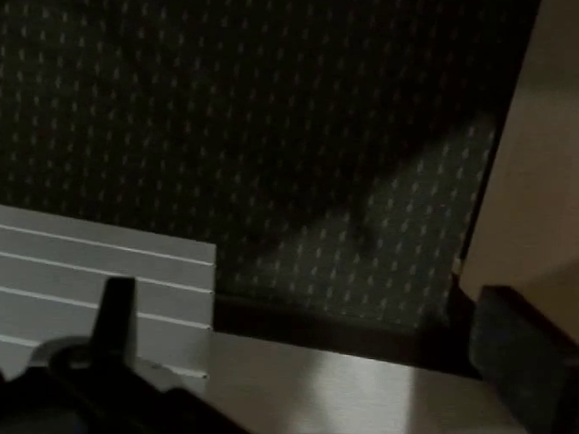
less depth (the spot at (229, 237) vs the spot at (564, 369)) - the spot at (564, 369)
front-most of the spot at (497, 388), the spot at (558, 207) - the spot at (497, 388)
the spot at (280, 166) depth estimate - 849 mm
measured depth of the spot at (188, 237) - 865 mm
depth at the spot at (170, 75) - 807 mm
the spot at (564, 369) distance from the spot at (280, 166) - 724 mm
the spot at (229, 237) → the spot at (497, 388) length - 724 mm
